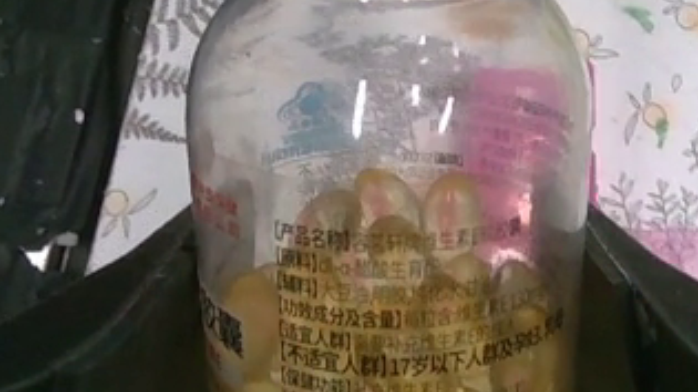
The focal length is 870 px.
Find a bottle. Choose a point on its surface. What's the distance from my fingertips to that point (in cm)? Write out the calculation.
Where the fingertips would meet: pixel (396, 208), depth: about 14.9 cm
Bottle: pixel (391, 91), depth: about 9.0 cm
Forward = object depth - fingertip depth = 9.0 - 14.9 = -5.9 cm
Right of the fingertips: about 0.0 cm
Down from the fingertips: about -2.0 cm
Distance = sqrt(forward^2 + right^2 + down^2) = sqrt((-5.9)^2 + 0.0^2 + (-2.0)^2) = 6.2 cm
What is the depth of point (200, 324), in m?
0.113
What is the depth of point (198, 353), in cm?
11.3
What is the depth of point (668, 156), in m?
0.295
